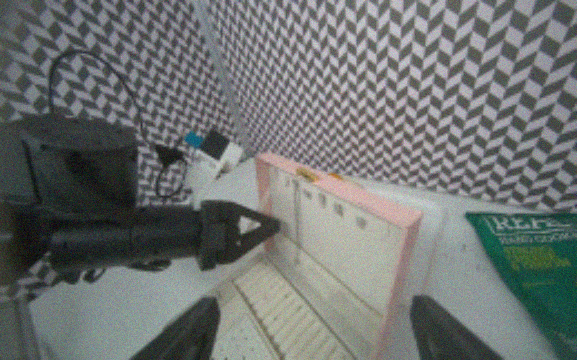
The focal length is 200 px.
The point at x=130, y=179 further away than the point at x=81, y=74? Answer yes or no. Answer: No
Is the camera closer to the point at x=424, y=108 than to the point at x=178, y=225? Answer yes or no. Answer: No
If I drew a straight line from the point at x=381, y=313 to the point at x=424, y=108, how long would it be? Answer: ~431 mm
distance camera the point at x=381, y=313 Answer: ~208 mm
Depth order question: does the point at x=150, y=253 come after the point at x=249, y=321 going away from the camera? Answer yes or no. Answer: No
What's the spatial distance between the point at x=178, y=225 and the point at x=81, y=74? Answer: ~569 mm
